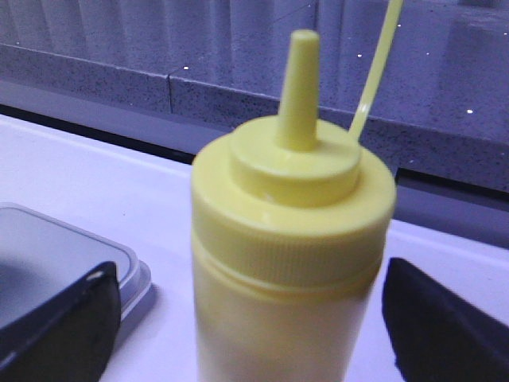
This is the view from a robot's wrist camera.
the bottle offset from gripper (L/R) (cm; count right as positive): +0.8
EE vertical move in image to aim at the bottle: up
